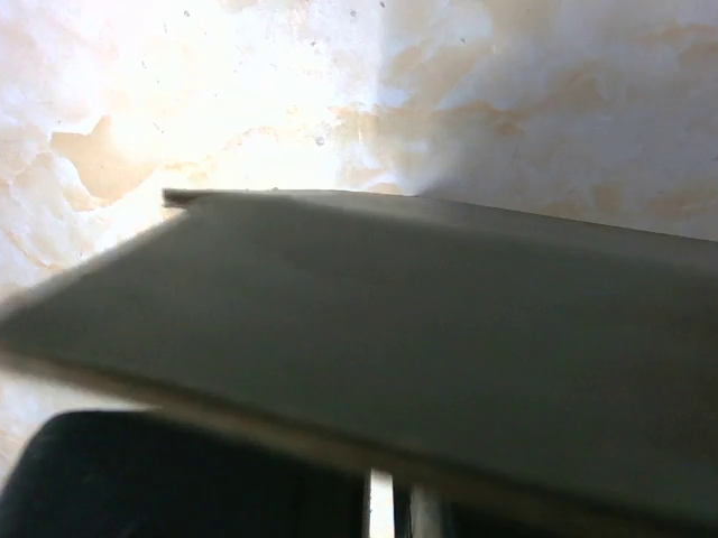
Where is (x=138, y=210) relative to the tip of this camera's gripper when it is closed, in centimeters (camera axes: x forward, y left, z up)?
(3.4, 9.0, 4.1)

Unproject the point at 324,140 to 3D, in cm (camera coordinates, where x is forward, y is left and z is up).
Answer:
(14.8, 1.0, 3.9)

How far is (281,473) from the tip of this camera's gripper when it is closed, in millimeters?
118

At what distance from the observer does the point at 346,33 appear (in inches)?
5.20

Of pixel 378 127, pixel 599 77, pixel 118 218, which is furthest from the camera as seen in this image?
pixel 118 218

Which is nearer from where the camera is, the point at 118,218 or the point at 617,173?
the point at 617,173

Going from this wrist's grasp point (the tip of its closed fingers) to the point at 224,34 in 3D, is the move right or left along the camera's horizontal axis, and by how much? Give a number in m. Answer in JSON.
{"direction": "left", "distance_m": 0.047}

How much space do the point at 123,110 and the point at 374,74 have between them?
8.9cm

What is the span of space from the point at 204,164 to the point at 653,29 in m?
0.135

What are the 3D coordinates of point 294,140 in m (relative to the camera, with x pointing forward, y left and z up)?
(0.151, 0.020, 0.040)

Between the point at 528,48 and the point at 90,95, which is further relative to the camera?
the point at 90,95

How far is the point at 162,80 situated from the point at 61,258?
0.098 meters

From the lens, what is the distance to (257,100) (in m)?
0.149

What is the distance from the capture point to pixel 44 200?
19.6 centimetres

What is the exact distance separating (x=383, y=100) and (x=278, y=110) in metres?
0.033

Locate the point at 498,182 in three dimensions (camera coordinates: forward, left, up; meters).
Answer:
(0.137, -0.040, 0.025)

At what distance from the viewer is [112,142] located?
0.173 meters

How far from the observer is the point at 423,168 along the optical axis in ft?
0.465

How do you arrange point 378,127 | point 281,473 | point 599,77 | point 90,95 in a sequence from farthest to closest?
point 90,95
point 378,127
point 599,77
point 281,473

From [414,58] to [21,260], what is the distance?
7.52 inches

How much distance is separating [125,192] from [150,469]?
0.559ft

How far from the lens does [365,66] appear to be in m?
0.134

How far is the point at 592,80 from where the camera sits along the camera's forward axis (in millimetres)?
118

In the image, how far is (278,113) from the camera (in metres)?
0.149

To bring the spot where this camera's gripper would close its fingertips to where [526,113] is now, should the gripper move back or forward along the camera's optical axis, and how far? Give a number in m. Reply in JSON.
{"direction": "back", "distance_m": 0.023}

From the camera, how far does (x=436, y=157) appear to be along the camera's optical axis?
13.9 cm
